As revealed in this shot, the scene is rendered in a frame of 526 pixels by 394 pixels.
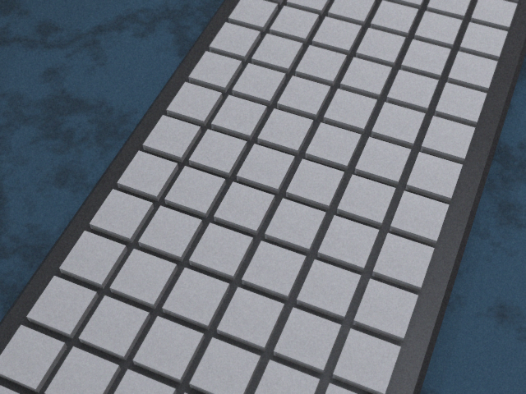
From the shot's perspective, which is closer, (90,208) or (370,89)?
(90,208)

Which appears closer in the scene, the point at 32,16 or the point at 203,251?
the point at 203,251

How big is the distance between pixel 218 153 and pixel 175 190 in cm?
2.2

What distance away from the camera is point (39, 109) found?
30.5 centimetres

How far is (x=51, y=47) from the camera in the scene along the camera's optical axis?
0.328m

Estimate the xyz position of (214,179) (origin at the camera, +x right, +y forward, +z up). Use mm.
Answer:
(-17, 261, 6)

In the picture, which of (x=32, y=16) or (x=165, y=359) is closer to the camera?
(x=165, y=359)

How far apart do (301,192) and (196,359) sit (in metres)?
0.070

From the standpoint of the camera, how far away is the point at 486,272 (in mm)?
256

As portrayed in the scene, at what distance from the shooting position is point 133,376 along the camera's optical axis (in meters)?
0.218

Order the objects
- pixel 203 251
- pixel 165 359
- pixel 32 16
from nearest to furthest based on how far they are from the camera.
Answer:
pixel 165 359 < pixel 203 251 < pixel 32 16

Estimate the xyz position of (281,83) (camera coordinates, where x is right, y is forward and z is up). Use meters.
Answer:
(0.007, 0.290, 0.045)

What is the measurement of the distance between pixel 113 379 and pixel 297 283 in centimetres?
6.5

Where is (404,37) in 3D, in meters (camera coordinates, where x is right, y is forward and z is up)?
(0.058, 0.302, 0.066)

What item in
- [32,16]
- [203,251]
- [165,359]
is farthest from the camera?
[32,16]

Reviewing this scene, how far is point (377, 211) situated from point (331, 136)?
3.7 cm

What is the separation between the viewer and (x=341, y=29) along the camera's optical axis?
1.004 ft

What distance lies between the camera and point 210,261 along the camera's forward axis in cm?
24.1

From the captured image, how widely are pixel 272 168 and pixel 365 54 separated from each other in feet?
0.228

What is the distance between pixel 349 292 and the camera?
0.764 feet

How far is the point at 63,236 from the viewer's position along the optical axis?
0.251 meters

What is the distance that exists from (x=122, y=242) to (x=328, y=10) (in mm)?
141

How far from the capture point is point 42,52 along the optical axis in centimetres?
32.6
